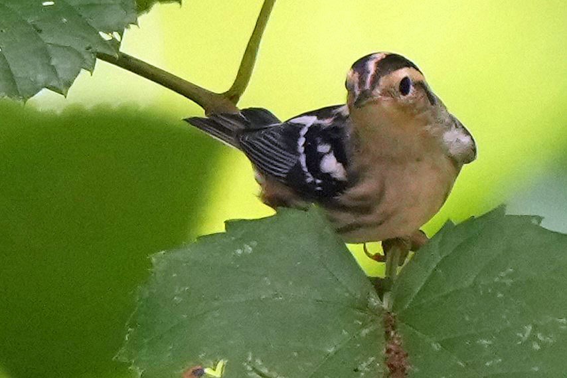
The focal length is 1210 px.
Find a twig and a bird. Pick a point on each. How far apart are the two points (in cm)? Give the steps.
Twig: at (172, 83), depth ≈ 36.3 cm
Bird: at (358, 153), depth ≈ 33.0 cm
Difference across the image ≈ 5.8 cm
Depth difference = 36.3 - 33.0 = 3.3 cm
Distance = √(difference across the image² + depth difference²) = √(5.8² + 3.3²) = 6.7 cm
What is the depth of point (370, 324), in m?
0.291
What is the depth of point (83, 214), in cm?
42.9
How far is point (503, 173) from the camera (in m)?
0.447
